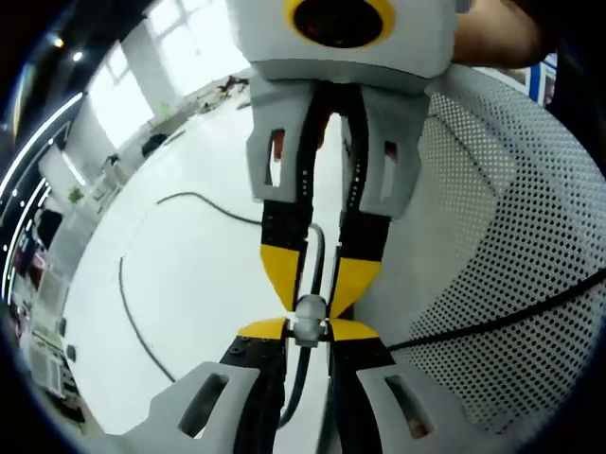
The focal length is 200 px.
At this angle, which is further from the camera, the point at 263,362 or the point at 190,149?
the point at 190,149

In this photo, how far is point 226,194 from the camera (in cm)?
40.4

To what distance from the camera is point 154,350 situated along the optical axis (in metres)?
0.21

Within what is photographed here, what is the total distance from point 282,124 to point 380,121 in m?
0.04

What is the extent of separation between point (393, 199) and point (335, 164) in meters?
0.32

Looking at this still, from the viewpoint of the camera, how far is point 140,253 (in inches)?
14.35

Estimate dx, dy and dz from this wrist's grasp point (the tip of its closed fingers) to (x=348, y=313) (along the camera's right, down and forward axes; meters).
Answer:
(0.045, 0.040, 0.099)

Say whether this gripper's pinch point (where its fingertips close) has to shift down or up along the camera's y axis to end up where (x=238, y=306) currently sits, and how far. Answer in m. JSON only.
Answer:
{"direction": "down", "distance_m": 0.046}

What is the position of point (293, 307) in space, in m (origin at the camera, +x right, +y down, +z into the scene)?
(-0.008, 0.047, 0.113)

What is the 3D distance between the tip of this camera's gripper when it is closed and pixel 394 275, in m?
0.15

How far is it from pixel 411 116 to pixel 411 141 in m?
0.01

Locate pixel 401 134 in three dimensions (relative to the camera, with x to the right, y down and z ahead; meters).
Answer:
(0.041, -0.041, 0.073)

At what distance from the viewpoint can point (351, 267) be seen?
93 millimetres

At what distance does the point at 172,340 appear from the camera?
22.2 cm

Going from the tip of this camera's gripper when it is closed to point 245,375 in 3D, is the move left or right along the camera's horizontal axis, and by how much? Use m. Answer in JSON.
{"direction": "left", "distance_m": 0.024}

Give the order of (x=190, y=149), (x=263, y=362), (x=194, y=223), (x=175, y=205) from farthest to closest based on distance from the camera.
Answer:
(x=190, y=149) → (x=175, y=205) → (x=194, y=223) → (x=263, y=362)

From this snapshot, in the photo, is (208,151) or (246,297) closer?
(246,297)

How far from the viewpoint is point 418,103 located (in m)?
0.07

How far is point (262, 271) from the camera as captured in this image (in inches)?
10.64

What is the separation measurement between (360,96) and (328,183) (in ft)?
0.92

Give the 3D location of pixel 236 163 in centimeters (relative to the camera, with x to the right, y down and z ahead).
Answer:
(-18.3, -17.2, 48.2)

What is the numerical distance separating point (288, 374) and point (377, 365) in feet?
0.56

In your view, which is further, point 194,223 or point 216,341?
point 194,223

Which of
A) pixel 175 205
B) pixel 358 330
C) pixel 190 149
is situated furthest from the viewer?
pixel 190 149

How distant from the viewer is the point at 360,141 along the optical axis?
0.08 meters

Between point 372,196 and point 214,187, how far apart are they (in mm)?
437

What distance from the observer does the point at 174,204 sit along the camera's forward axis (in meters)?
0.44
